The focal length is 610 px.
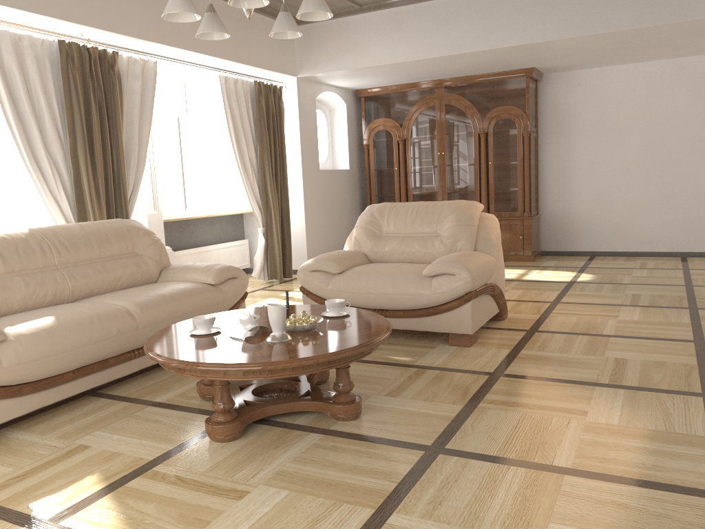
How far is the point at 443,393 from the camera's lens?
10.0 feet

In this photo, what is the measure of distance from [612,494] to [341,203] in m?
6.29

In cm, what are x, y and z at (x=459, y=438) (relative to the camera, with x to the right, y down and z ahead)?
(44, 72, 253)

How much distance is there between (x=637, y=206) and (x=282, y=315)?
6.10m

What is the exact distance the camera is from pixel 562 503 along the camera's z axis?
78.4 inches

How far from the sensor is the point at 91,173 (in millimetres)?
4649

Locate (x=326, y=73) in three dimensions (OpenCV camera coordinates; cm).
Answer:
(-29, -215, 688)

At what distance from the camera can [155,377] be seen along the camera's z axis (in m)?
3.57

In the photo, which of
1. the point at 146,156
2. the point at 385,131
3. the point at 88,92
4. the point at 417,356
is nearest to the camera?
the point at 417,356

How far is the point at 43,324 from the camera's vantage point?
2959 mm

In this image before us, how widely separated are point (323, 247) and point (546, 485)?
224 inches

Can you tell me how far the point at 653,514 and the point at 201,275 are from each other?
9.82 feet

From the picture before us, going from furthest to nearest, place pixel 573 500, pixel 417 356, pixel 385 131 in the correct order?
1. pixel 385 131
2. pixel 417 356
3. pixel 573 500

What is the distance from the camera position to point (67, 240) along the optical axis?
147 inches

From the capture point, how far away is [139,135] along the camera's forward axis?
5208mm

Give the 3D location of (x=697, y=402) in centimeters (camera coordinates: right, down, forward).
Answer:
(157, 63, 278)

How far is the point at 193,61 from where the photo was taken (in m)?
5.89

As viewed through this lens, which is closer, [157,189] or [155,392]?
[155,392]

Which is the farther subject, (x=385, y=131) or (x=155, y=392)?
(x=385, y=131)

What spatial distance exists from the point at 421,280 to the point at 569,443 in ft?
5.57

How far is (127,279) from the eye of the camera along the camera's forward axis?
3.97 metres

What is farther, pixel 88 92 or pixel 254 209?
pixel 254 209

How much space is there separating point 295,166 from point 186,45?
211 centimetres
